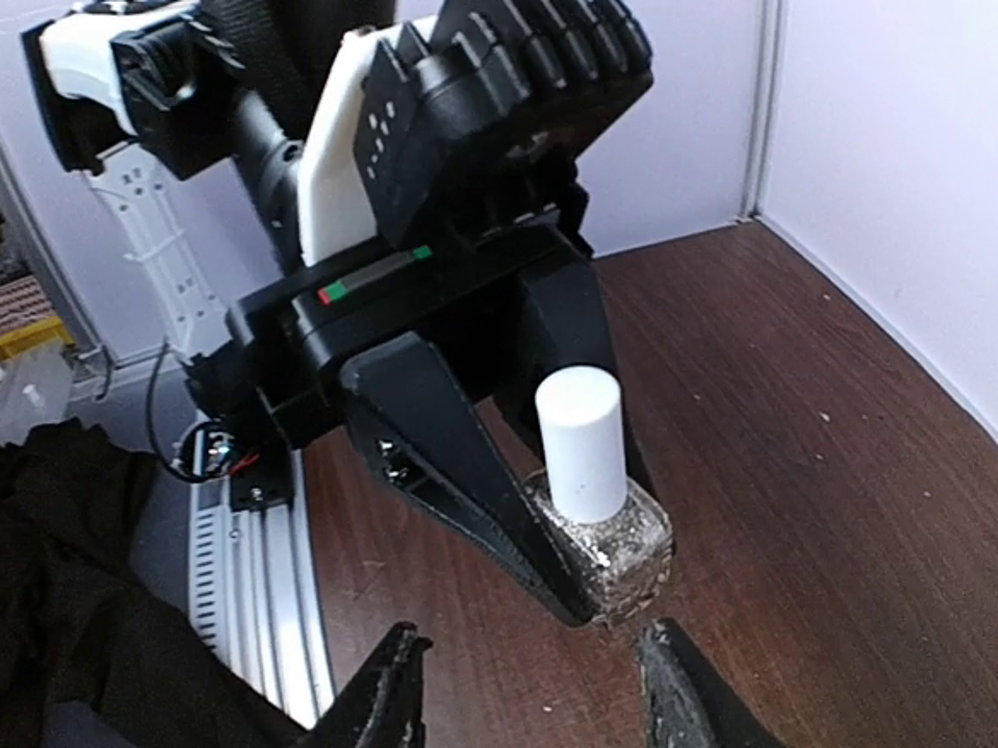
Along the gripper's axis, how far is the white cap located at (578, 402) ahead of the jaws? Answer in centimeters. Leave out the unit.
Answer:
2.8
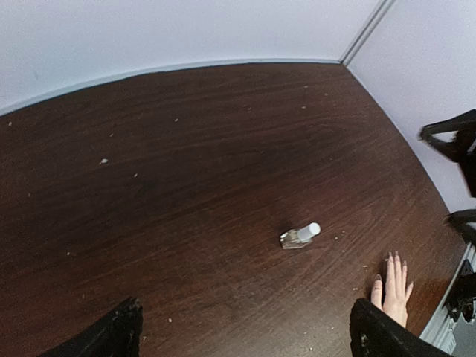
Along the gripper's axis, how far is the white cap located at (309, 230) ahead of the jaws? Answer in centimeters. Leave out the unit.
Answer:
19.2
